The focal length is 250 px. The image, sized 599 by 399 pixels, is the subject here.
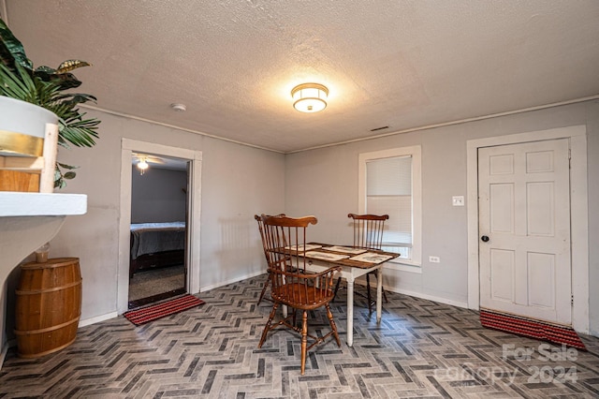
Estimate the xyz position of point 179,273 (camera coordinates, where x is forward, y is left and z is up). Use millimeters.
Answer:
(4656, 2246, -1390)

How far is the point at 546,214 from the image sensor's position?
2.75 m

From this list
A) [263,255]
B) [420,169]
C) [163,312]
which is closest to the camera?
[163,312]

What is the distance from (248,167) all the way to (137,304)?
2.59 meters

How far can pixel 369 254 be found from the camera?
9.21 ft

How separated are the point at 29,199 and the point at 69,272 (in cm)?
241

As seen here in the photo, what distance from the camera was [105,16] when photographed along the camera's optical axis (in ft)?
4.76

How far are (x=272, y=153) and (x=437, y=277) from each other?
3.48 metres

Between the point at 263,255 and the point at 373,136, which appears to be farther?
the point at 263,255

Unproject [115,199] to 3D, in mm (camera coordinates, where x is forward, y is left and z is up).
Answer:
(2953, 2178, -6)

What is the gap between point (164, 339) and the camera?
2414 mm

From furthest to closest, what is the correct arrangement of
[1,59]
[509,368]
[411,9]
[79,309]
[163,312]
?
1. [163,312]
2. [79,309]
3. [509,368]
4. [411,9]
5. [1,59]

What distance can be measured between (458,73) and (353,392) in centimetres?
259

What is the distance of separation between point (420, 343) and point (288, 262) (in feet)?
5.14

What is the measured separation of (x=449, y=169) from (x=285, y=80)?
249cm

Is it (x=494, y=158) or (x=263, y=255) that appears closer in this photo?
(x=494, y=158)

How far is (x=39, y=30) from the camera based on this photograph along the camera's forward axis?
1.55 metres

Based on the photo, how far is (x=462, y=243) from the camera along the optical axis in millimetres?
3199

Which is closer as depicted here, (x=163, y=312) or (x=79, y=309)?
(x=79, y=309)

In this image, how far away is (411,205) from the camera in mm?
3633

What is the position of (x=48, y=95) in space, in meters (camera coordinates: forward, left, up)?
(0.80, 0.81, 0.33)

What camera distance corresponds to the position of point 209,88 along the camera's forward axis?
7.63ft

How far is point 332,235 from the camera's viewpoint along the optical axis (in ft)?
14.5
